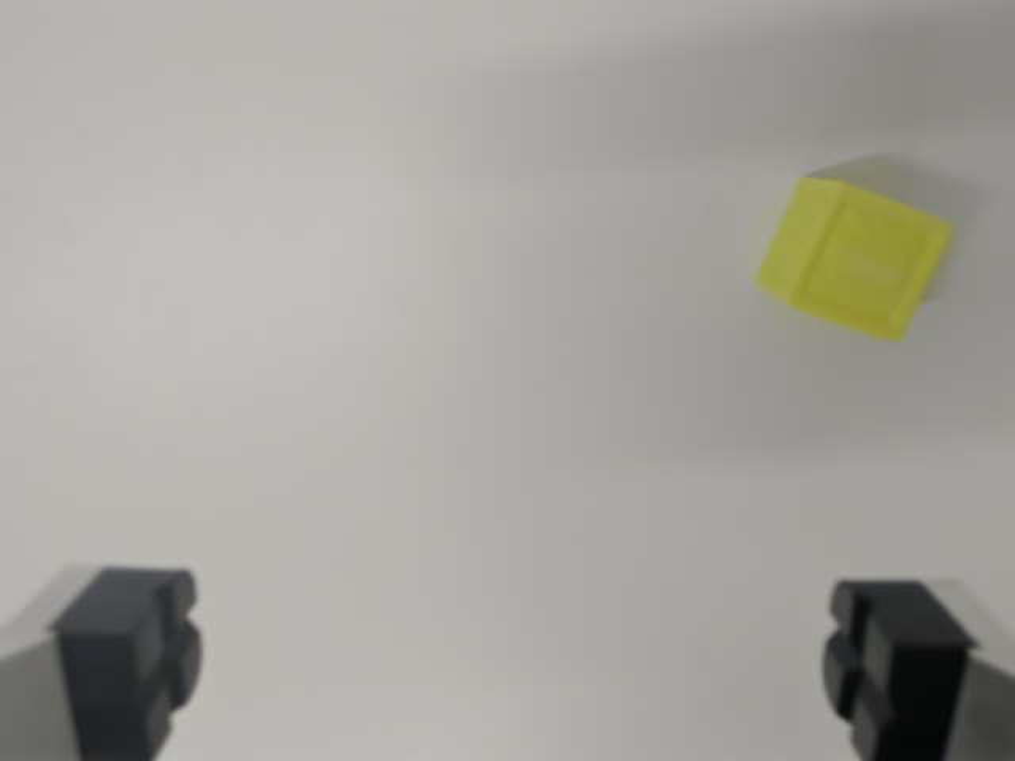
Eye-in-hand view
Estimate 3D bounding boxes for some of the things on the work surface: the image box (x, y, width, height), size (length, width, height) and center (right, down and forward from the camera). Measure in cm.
1. yellow cube: [758, 178, 194, 161], [5.7, 5.3, 5.9], [14.9, -5.7, 36.0] cm

